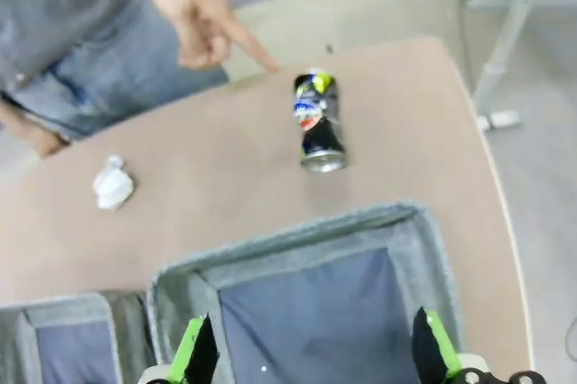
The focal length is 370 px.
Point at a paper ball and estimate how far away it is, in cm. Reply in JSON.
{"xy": [113, 183], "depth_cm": 44.7}
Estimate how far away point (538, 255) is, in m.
1.08
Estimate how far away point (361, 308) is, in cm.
37.9
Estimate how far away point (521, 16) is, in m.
0.61
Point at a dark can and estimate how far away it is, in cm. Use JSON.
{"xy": [318, 118], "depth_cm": 38.4}
